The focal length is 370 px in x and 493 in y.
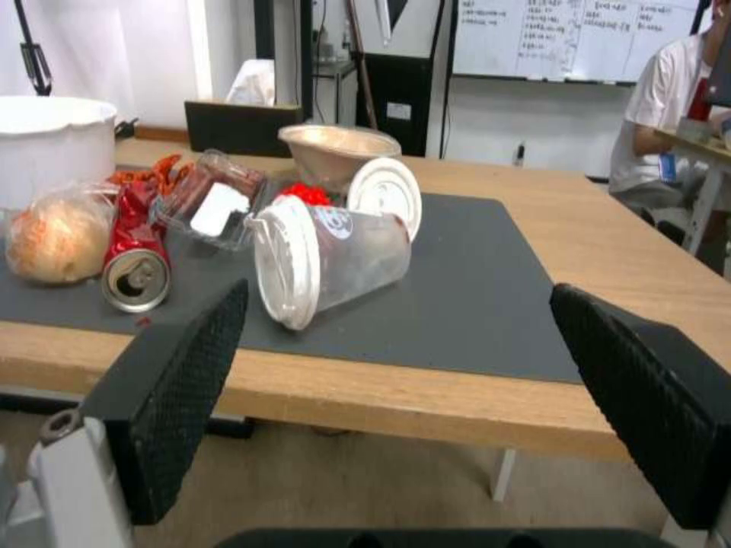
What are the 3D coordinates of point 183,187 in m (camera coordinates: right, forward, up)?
(-0.218, 0.443, 0.079)

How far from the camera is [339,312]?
34.6cm

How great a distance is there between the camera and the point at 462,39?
7.548 ft

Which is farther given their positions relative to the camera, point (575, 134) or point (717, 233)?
point (575, 134)

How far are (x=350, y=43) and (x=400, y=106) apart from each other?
0.496m

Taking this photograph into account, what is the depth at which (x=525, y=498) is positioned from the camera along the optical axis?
3.518ft

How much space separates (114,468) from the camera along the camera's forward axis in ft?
0.208

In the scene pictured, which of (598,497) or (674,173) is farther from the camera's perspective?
(674,173)

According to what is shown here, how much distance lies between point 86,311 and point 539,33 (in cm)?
261.1

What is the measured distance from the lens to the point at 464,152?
2.828 metres

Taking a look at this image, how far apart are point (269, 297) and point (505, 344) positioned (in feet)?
0.674

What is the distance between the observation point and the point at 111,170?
0.529 metres

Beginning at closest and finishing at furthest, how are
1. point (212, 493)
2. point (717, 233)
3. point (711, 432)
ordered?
point (711, 432) → point (212, 493) → point (717, 233)

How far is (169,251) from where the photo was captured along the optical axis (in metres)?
0.419

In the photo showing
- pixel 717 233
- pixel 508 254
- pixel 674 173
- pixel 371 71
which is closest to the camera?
pixel 508 254

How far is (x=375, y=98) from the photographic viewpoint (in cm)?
269.0

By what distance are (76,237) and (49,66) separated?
74.3 centimetres

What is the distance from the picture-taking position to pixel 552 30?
7.396ft

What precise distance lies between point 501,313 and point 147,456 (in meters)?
0.335

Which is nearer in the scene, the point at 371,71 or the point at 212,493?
the point at 212,493

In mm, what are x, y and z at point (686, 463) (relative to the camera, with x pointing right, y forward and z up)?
(63, 72, -28)

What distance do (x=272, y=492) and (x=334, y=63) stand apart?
5.114 ft

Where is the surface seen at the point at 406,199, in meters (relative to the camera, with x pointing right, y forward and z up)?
(0.046, 0.414, 0.063)
